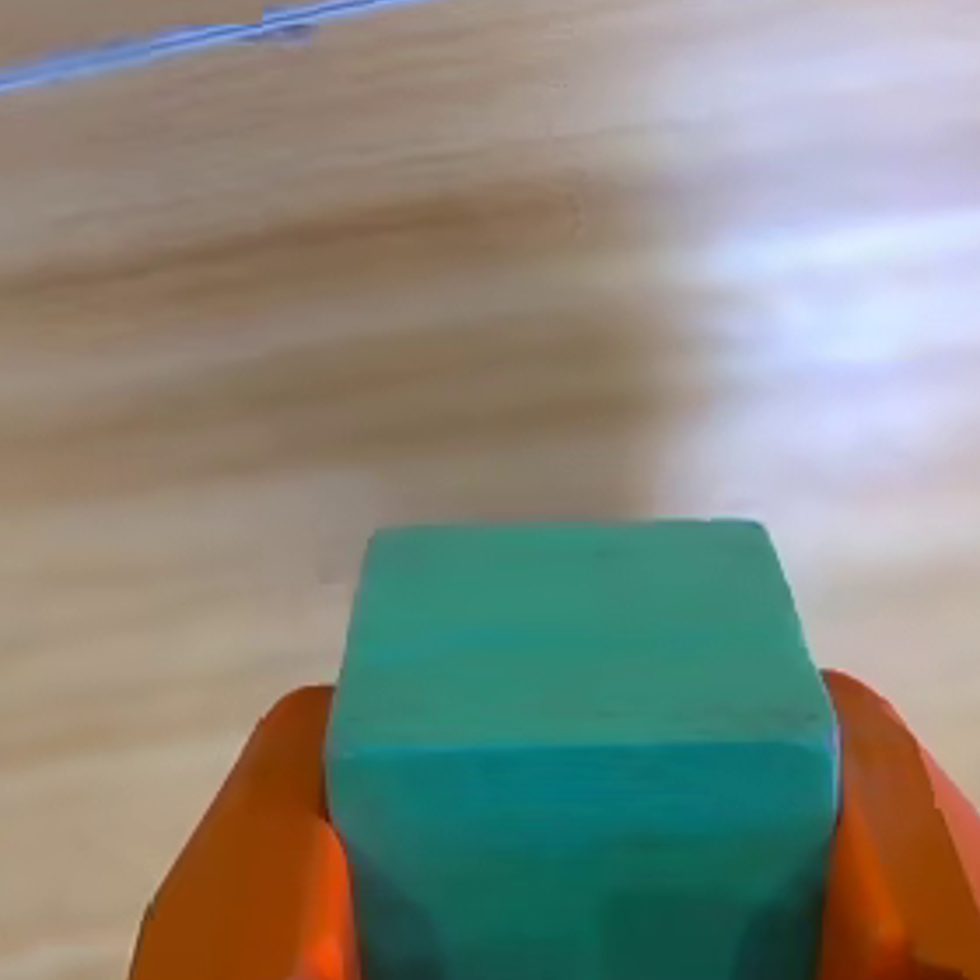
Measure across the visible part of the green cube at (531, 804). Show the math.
Real size ≈ 4.0 cm
Edge pixels: (334, 810), (838, 796)
Size in pixels = sqrt((838 - 334)^2 + (810 - 796)^2) = 504 px
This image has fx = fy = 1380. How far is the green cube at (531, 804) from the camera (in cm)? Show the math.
Depth = focal length * real size / size in pixels = 1380 * 4.0 / 504 = 11.0 cm
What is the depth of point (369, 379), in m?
0.176
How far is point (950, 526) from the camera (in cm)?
18.7
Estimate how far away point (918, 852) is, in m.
0.104
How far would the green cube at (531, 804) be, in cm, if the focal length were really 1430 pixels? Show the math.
Depth = focal length * real size / size in pixels = 1430 * 4.0 / 504 = 11.3 cm
